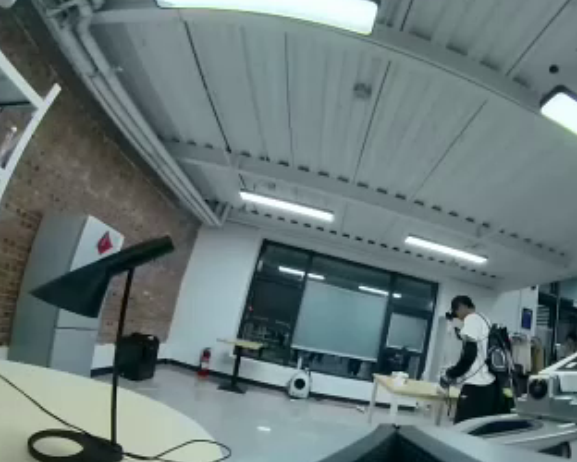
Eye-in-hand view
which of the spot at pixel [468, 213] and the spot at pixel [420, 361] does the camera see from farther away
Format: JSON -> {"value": "spot at pixel [420, 361]"}
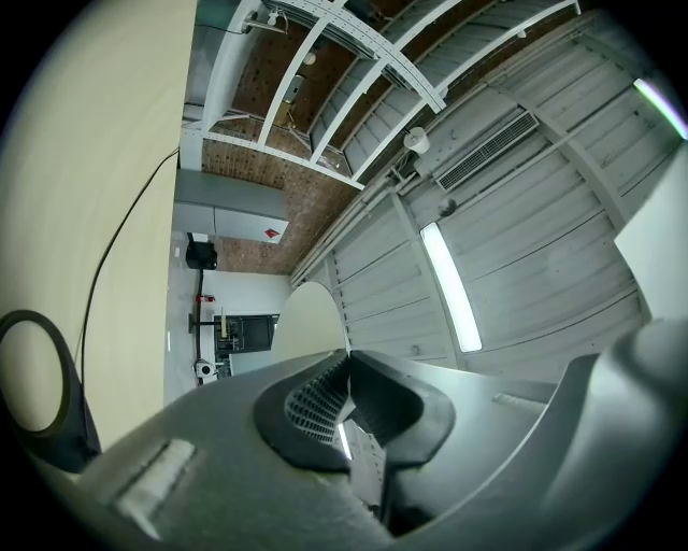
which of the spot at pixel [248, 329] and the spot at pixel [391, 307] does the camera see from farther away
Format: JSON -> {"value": "spot at pixel [248, 329]"}
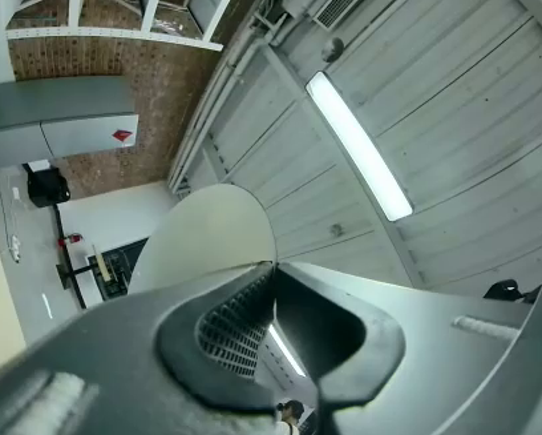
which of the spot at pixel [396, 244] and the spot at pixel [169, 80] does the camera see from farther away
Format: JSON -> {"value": "spot at pixel [169, 80]"}
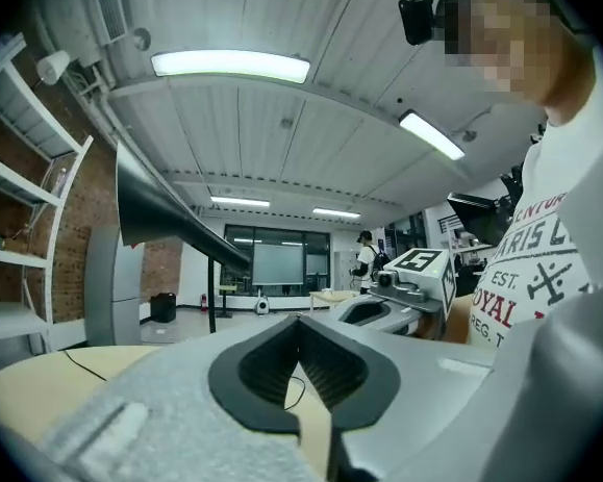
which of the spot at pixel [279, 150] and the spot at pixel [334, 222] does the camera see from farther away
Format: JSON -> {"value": "spot at pixel [334, 222]"}
